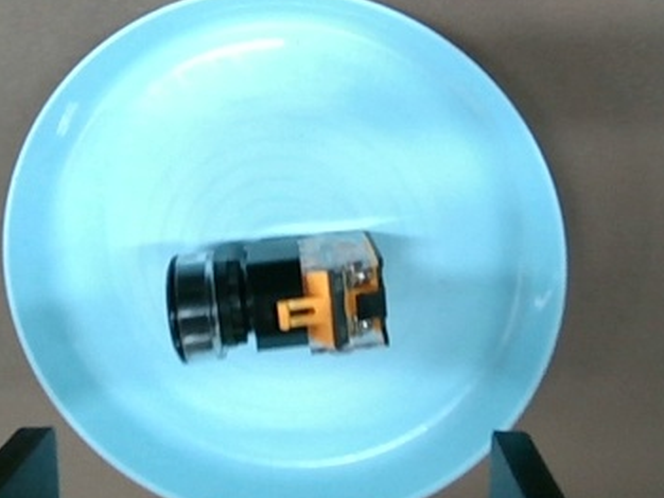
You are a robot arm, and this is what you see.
Distance the end effector must still advance to come level with the orange switch near (277,300)?

2.3 inches.

wrist camera vertical offset from the gripper axis to the orange switch near (277,300)

Up by 1.0 inches.

